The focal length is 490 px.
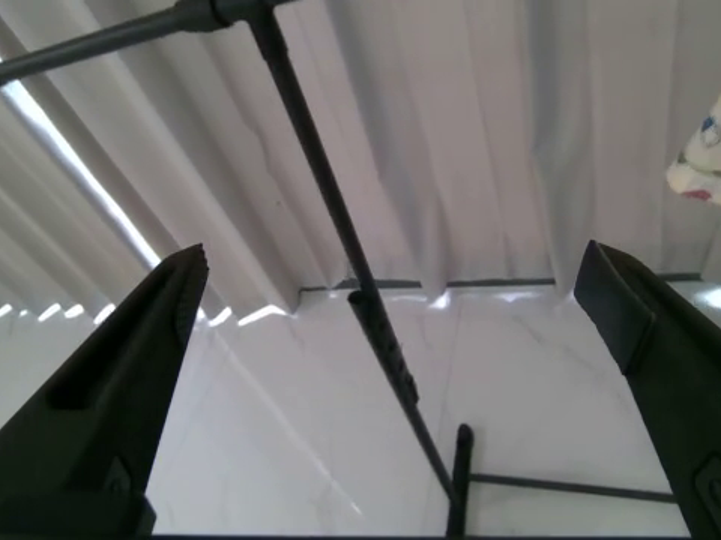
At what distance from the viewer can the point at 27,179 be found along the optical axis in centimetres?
158.6

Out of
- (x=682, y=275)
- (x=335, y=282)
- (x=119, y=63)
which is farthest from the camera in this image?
(x=335, y=282)

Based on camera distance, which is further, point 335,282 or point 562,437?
point 335,282

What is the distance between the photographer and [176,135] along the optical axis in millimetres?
1322

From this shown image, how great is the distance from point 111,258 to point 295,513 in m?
1.161

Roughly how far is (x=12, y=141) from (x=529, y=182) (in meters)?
1.529

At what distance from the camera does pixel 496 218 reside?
4.619 feet

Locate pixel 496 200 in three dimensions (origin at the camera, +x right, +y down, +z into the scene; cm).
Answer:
(37.8, -19.4, 136.0)

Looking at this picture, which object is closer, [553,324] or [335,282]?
[553,324]

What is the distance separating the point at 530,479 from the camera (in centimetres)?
112.9

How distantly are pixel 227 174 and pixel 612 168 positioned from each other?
106.4 centimetres

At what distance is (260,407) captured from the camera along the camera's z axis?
4.984 ft

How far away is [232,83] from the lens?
4.112 feet

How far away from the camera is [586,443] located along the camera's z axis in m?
1.152

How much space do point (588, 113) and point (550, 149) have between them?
11.8 cm

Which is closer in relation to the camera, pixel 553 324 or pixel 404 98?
pixel 404 98

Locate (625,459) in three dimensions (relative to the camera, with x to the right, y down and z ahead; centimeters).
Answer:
(60.2, 43.2, 110.1)

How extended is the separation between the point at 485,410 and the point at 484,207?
56.0 centimetres

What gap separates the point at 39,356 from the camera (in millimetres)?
2032

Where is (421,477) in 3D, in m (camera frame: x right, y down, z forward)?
(0.152, 0.521, 1.211)

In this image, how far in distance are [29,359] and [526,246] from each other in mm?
2046

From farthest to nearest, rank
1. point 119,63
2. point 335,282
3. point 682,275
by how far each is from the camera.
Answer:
point 335,282 → point 682,275 → point 119,63

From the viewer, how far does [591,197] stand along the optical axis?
129.7 cm
